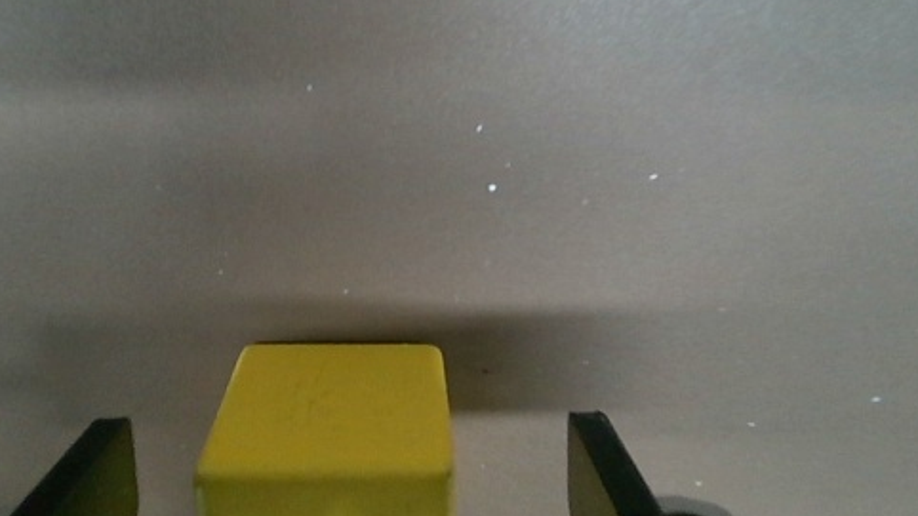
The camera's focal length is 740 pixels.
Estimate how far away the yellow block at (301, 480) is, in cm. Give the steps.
Physical span ≈ 4.6 cm
Edges: (197, 480), (452, 480)
Apparent span = 452 - 197 = 255 px
Depth = focal length * physical span / apparent span = 740 * 4.6 / 255 = 13.3 cm
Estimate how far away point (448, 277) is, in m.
0.177
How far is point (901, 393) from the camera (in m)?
0.185
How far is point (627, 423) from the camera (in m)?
0.187
